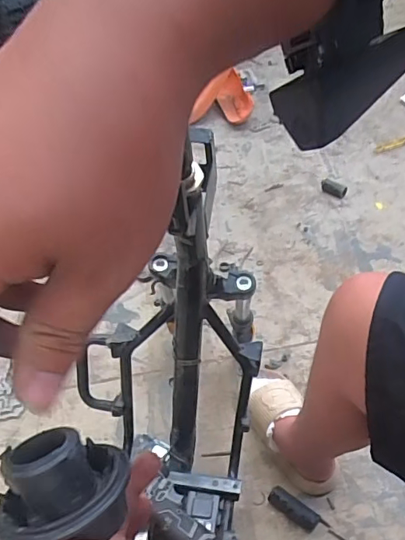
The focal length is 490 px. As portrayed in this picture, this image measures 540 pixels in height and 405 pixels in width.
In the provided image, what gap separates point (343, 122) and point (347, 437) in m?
0.513

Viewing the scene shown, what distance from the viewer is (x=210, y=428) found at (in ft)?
3.173

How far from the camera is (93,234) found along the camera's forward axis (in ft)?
0.542

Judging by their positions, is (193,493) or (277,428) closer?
(193,493)

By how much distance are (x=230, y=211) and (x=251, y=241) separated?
156mm

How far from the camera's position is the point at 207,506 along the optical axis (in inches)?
30.05

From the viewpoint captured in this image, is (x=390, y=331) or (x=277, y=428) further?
(x=277, y=428)

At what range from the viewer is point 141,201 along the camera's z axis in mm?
171

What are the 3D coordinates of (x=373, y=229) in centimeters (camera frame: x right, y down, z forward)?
(48.8, -10.4, 138.9)

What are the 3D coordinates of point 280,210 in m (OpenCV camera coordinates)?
(0.242, -0.166, 1.519)

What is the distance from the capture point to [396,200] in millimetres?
1492

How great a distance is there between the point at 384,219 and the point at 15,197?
141.0 cm

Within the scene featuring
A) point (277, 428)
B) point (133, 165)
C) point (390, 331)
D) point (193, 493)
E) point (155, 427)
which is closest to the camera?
point (133, 165)

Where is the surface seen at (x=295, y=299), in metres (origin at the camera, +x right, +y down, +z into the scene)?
(0.240, 0.081, 1.227)

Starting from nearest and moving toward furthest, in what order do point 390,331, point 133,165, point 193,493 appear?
point 133,165, point 390,331, point 193,493

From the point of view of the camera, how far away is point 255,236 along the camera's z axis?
140.9 centimetres

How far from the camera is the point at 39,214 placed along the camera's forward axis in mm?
156

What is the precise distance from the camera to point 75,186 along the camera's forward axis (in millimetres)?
159

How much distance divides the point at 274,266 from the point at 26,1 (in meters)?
1.477

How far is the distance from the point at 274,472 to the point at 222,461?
0.105 meters

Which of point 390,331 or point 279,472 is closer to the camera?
point 390,331

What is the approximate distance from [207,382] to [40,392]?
879 mm

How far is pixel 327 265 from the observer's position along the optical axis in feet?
4.281
